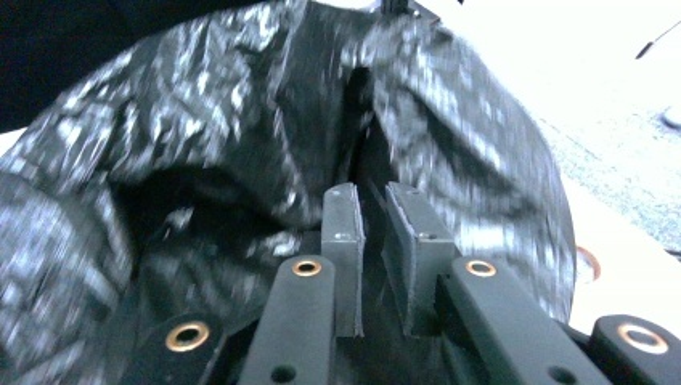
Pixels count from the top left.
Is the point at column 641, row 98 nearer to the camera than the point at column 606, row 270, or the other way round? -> point at column 606, row 270
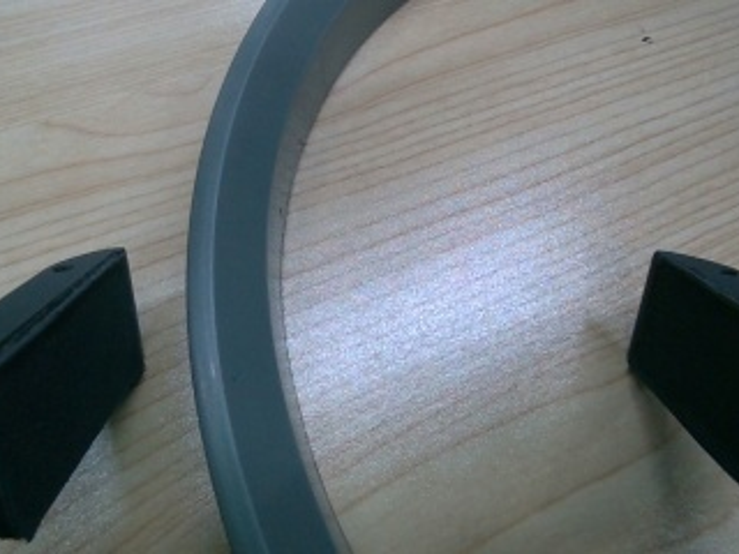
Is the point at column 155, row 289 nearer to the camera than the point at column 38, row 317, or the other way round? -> point at column 38, row 317
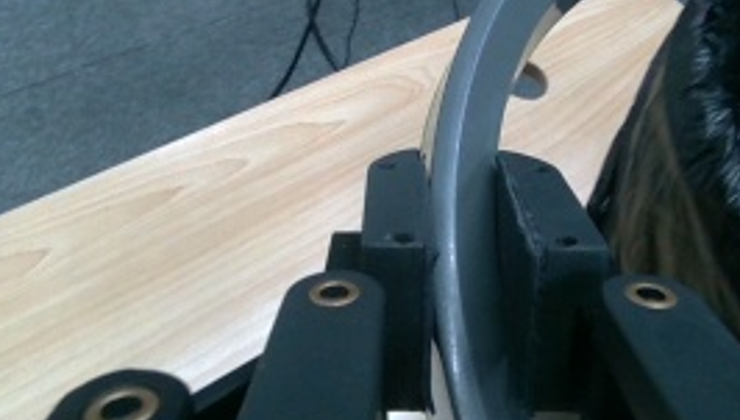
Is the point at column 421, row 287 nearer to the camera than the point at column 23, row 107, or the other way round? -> point at column 421, row 287
